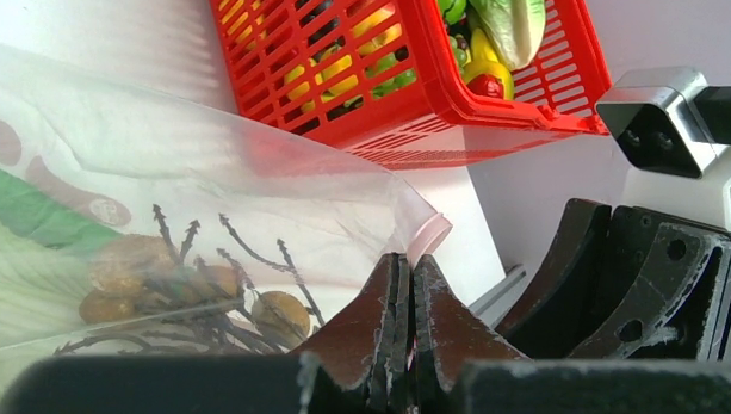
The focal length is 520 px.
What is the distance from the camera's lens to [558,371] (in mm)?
32

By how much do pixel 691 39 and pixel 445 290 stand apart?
695mm

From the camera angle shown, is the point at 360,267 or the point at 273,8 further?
the point at 273,8

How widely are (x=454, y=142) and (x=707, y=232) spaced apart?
0.32 metres

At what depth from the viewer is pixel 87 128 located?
0.35m

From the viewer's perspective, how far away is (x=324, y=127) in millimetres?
405

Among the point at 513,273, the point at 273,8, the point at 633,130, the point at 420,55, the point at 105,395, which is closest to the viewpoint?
the point at 105,395

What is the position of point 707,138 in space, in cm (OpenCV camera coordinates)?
(13.3, -2.6, 18.8)

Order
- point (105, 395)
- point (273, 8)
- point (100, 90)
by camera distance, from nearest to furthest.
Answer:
point (105, 395) → point (100, 90) → point (273, 8)

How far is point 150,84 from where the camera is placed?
434 mm

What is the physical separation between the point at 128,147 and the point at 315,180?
123mm

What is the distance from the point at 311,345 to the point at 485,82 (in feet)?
1.57

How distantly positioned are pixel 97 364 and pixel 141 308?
0.31m

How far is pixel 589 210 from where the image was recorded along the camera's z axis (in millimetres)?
220

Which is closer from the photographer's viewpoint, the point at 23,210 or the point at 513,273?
the point at 23,210

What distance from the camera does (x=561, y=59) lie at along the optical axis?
2.138 feet

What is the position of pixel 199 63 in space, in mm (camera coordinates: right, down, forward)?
(-146, -128, 476)

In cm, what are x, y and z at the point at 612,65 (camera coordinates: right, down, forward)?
(34.2, -19.7, 68.2)

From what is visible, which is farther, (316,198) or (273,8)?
(273,8)

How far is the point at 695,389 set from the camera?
3.1cm

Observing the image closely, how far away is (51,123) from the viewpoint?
0.34m

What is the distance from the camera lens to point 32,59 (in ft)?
1.15
